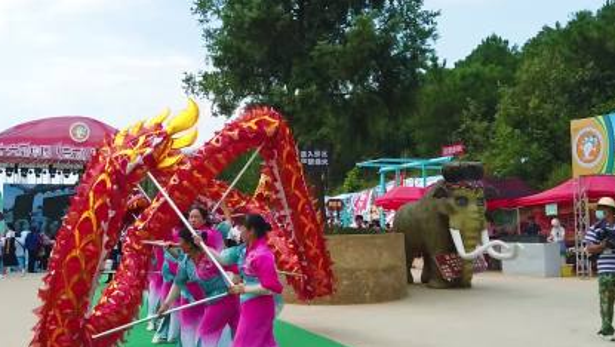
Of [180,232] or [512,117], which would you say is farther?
[512,117]

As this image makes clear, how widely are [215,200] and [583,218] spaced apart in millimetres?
11740

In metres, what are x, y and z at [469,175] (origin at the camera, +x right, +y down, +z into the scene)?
(3.07, 0.05, 15.02)

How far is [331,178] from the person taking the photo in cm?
5204

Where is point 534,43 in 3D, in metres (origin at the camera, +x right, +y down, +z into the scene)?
(13.93, -8.01, 49.17)

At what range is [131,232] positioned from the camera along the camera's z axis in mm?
7853

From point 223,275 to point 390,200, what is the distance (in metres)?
17.6

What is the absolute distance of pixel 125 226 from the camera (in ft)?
41.5

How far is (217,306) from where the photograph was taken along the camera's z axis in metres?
6.79

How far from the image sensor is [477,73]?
48.3m

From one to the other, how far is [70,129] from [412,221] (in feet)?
82.9

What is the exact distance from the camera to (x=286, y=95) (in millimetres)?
16382

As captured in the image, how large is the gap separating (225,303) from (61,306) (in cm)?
146

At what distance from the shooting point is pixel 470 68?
160ft

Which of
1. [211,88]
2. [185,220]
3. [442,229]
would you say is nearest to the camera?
[185,220]

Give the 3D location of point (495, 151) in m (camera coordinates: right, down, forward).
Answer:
(8.74, -1.00, 36.89)

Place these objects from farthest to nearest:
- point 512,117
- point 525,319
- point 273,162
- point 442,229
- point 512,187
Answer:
point 512,117
point 512,187
point 442,229
point 525,319
point 273,162

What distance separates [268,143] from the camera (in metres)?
8.81

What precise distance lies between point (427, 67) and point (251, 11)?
158 inches

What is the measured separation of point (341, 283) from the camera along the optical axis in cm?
1269

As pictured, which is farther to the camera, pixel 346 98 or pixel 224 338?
pixel 346 98

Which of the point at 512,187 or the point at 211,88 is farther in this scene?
the point at 512,187

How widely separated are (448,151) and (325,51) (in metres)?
20.4
